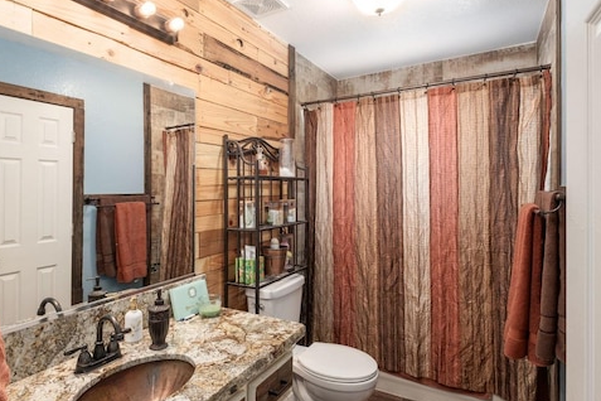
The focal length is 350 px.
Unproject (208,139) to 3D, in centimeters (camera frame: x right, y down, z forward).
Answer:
(-50, -33, 181)

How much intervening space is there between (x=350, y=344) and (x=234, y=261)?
1151 mm

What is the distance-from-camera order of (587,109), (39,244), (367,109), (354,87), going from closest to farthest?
(587,109) → (39,244) → (367,109) → (354,87)

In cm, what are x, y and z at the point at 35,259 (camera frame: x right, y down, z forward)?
(-87, 19, 107)

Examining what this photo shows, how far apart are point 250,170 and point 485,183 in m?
1.44

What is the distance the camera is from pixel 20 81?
1.01m

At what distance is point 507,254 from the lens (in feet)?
7.26

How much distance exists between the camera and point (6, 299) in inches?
38.8

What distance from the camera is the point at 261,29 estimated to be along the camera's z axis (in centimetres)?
225

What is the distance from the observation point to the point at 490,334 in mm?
2283

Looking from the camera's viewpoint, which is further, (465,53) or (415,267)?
(465,53)

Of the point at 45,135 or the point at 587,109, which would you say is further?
the point at 45,135

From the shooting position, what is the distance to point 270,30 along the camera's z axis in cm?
233

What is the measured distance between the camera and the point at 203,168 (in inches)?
70.7

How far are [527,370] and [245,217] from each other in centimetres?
187

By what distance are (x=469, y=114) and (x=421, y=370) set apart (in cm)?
170

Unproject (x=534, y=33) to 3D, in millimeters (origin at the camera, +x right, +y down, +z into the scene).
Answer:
(1614, -1168, 2553)

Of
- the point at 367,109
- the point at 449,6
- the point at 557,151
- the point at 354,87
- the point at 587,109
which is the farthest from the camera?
the point at 354,87

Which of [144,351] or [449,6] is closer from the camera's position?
[144,351]

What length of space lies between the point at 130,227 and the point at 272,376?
0.81 metres

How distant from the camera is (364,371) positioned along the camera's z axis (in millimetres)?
1897

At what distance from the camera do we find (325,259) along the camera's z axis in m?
2.67

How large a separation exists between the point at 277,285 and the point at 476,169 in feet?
4.65
